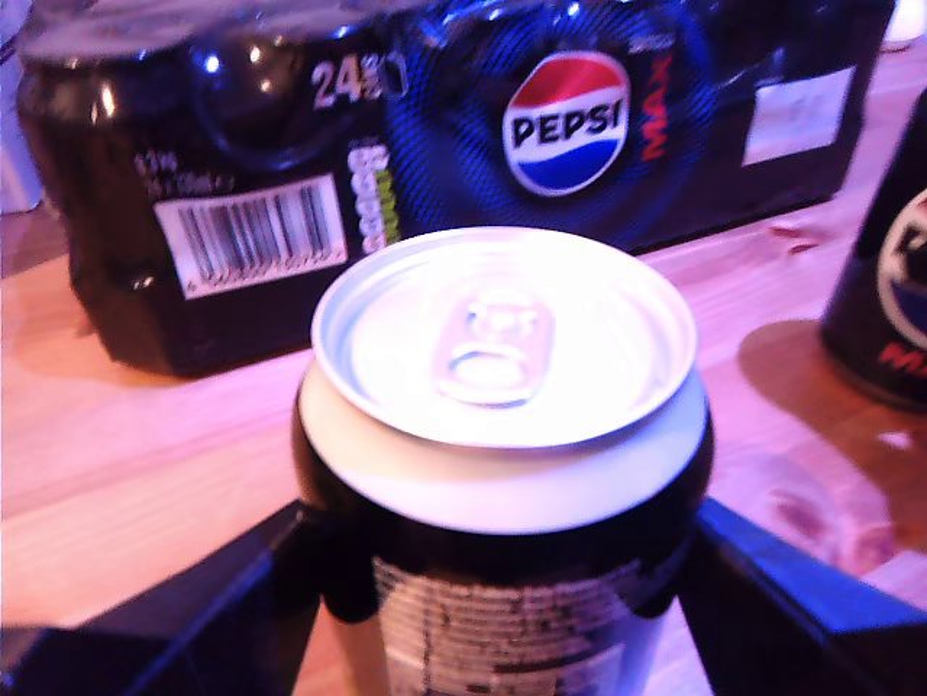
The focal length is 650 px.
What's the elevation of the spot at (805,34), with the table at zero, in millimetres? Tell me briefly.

Its height is 92 mm.

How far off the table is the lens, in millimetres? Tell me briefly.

The camera is at 172 mm.

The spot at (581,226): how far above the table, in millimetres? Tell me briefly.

It's 26 mm up.

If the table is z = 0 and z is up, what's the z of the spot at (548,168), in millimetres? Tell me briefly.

It's 56 mm up.

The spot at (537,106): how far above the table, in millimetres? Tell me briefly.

It's 81 mm up.

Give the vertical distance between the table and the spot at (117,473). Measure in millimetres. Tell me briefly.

Its height is 0 mm.

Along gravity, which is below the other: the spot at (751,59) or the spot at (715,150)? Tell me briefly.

It's the spot at (715,150).

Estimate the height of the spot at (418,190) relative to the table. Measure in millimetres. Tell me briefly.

It's 59 mm up.

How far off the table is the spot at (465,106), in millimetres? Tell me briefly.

It's 86 mm up.

